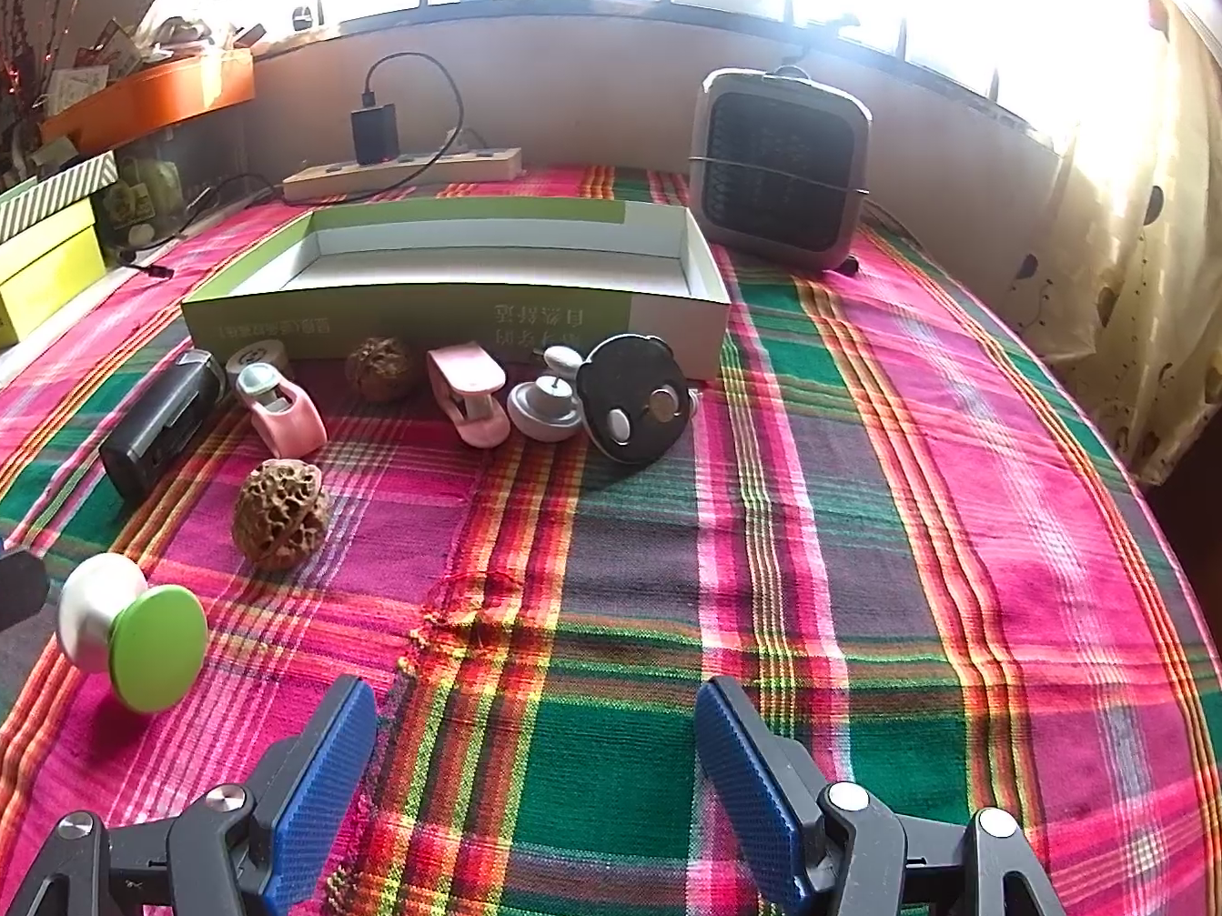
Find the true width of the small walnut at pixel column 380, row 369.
Just about 0.026 m.

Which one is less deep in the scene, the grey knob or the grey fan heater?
Should be the grey knob.

